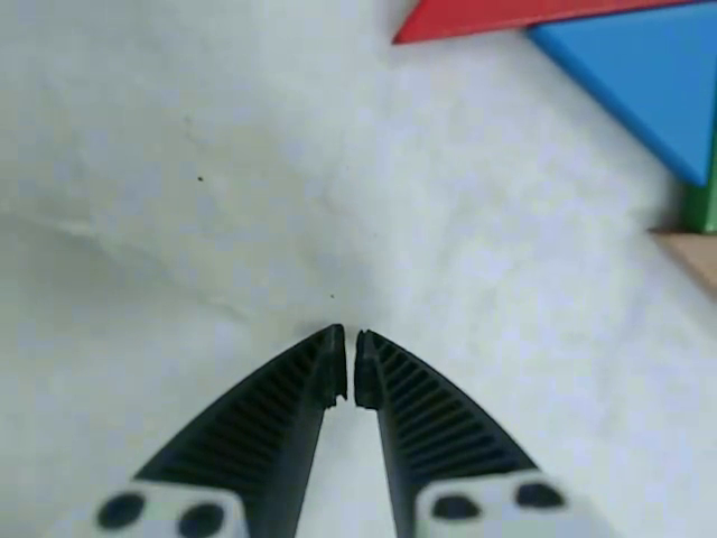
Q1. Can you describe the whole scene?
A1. A pale, slightly marked surface fills most of the view, with a few tiny dark specks on it. Red, blue, green and tan pieces sit close together at the upper right, partly cut off by the edge of the photo. Two black ridged gripper fingers reach in from the bottom, with nothing held between their tips.

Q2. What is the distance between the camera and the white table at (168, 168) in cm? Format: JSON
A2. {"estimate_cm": 10.4}

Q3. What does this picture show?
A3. A dark, ridged two-fingered gripper is held over a whitish surface, with several flat-sided colored pieces at the upper right.

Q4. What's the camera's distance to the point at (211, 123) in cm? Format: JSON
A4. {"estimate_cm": 9.9}

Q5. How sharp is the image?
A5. It is somewhat soft and blurry, with little fine detail.

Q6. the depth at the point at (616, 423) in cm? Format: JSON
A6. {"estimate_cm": 13.1}

